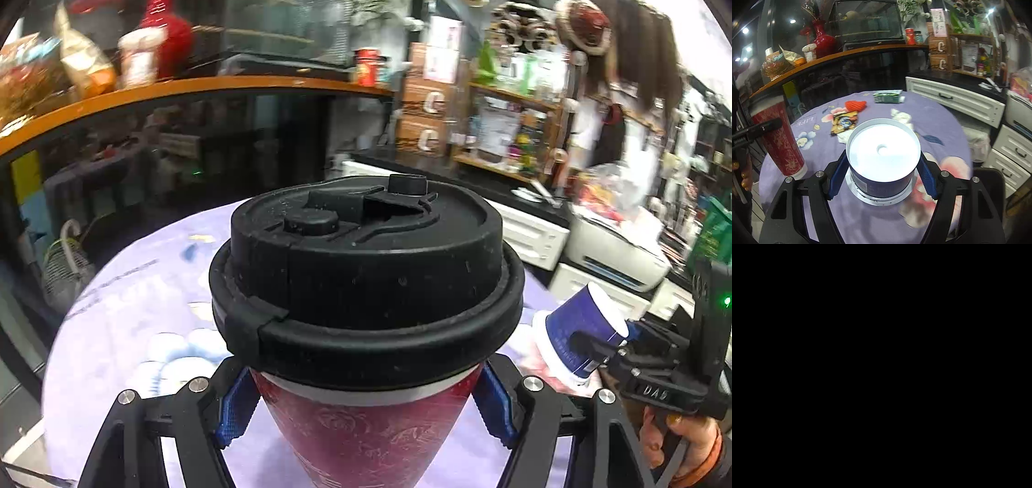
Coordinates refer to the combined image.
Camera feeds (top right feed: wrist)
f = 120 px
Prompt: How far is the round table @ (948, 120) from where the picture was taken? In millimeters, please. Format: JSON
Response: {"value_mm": 322}

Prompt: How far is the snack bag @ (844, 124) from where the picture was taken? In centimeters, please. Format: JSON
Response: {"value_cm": 37.7}

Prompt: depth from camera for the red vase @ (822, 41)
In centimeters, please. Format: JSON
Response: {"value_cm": 65.4}

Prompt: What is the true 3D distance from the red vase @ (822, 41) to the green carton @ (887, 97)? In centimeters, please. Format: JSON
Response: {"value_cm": 74.7}

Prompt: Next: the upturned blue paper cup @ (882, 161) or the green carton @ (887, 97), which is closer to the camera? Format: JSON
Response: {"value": "upturned blue paper cup"}

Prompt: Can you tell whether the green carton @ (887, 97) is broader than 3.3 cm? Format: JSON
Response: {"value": true}

